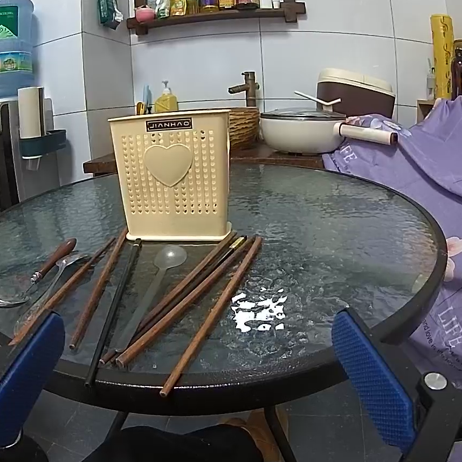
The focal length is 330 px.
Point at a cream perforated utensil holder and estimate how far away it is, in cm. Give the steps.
Location: (170, 157)
Opposite edges: (118, 177), (228, 175)
Apparent size = sqrt((228 - 118)^2 + (177 - 175)^2) = 110 px
Real size ≈ 13.2 cm
Distance = focal length * real size / apparent size = 330 * 13.2 / 110 = 39.6 cm
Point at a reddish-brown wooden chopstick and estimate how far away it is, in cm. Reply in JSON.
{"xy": [239, 274], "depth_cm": 31.2}
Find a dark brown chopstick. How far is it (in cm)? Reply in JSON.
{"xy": [146, 339], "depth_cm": 22.9}
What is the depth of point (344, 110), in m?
1.027
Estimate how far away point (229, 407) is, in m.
0.188
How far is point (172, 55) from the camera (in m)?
1.361
